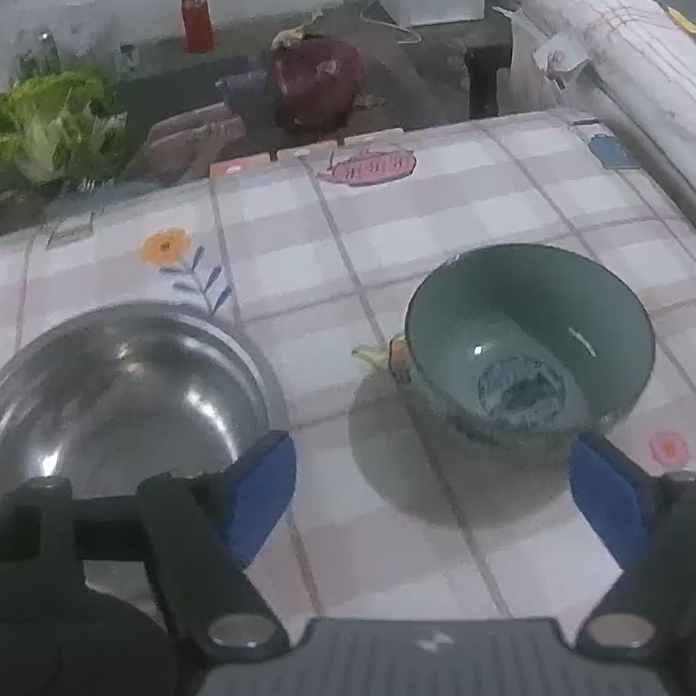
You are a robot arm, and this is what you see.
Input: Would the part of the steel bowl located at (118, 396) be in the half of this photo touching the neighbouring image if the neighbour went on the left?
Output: yes
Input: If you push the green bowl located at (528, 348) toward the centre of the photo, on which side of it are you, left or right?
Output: right
